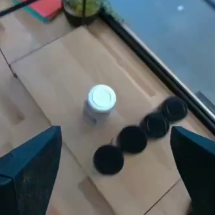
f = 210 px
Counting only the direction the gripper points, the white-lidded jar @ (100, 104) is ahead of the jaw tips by 8.3 in.
